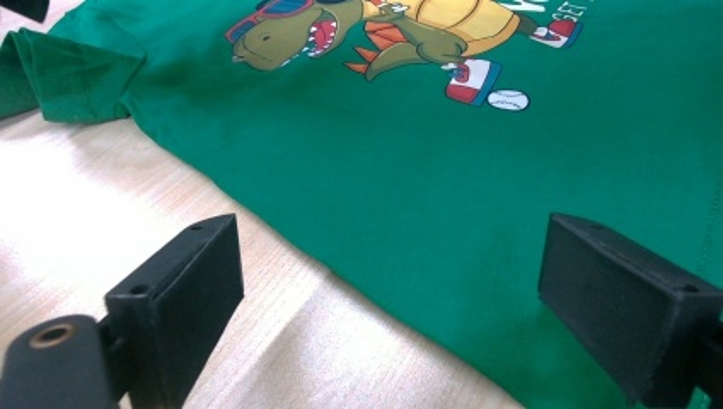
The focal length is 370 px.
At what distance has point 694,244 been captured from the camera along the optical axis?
0.325ft

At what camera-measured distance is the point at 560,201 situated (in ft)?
0.387

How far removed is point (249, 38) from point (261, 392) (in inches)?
7.79

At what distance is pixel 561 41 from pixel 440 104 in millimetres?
75

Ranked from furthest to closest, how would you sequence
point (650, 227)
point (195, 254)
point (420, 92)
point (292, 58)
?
point (292, 58)
point (420, 92)
point (650, 227)
point (195, 254)

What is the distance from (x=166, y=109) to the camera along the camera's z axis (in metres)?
0.189

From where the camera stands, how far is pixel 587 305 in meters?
0.075

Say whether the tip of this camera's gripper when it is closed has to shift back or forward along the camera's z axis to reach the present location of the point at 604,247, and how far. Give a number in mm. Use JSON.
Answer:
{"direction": "back", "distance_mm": 42}

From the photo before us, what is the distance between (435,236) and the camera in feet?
0.416

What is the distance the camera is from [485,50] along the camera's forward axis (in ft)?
0.615

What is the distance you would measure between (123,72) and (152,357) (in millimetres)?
202

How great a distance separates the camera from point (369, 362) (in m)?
0.108

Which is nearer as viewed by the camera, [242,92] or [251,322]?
[251,322]

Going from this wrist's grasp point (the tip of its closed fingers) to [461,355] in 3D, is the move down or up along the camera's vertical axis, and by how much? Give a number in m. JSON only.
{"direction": "down", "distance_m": 0.035}

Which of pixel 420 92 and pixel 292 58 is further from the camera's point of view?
pixel 292 58

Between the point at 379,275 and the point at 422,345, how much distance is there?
0.084ft

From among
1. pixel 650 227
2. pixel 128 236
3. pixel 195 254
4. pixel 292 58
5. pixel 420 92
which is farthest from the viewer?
pixel 292 58

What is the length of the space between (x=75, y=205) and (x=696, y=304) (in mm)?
203

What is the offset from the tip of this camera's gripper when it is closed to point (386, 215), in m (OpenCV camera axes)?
(-0.001, -0.004, 0.011)

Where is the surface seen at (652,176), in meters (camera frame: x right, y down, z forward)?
(0.103, -0.010, 0.129)

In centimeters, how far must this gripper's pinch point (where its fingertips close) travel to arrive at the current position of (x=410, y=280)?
1.9

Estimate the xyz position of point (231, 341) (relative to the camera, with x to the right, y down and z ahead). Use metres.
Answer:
(-0.041, 0.043, 0.115)

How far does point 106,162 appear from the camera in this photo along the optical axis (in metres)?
0.174

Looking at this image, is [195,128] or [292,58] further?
[292,58]

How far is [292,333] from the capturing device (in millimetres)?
115

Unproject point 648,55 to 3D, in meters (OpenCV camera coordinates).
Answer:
(0.133, -0.069, 0.169)

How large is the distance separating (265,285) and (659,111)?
0.557 feet
